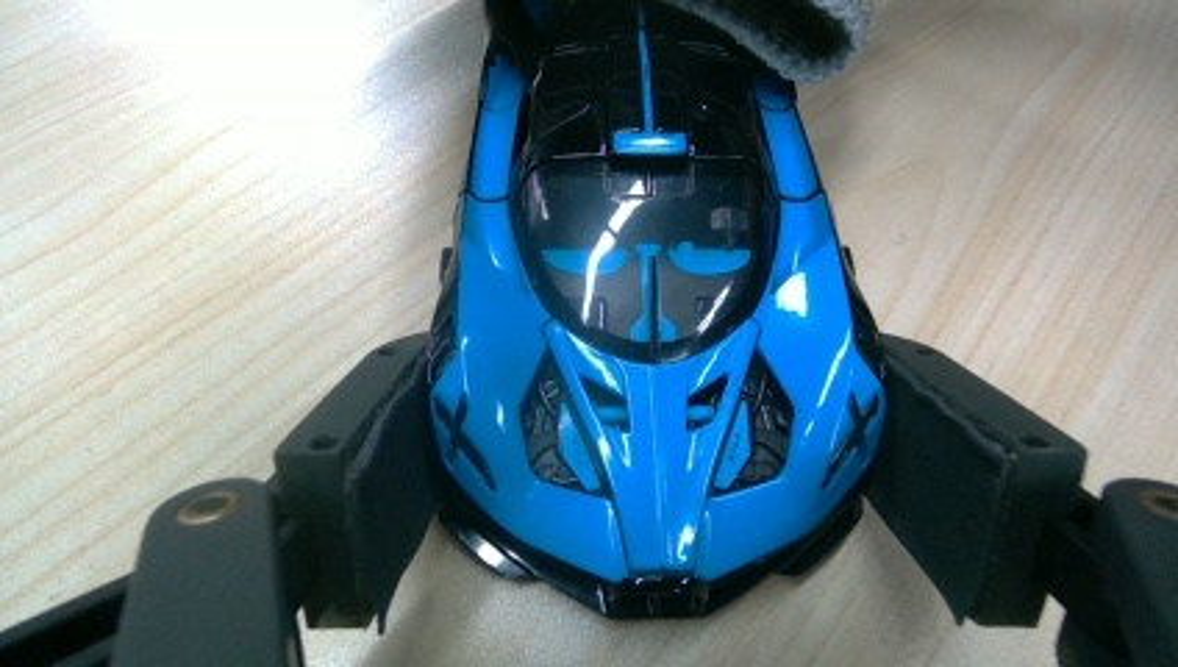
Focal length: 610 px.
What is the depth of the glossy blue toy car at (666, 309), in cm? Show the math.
Physical size ≈ 6.0 cm
Opposite edges: (440, 309), (865, 309)
Size in pixels = 865 - 440 = 425 px
Depth = focal length × physical size / size in pixels = 610 × 6.0 / 425 = 8.6 cm
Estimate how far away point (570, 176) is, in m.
0.09
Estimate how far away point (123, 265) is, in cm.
12.6
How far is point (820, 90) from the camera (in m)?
0.15
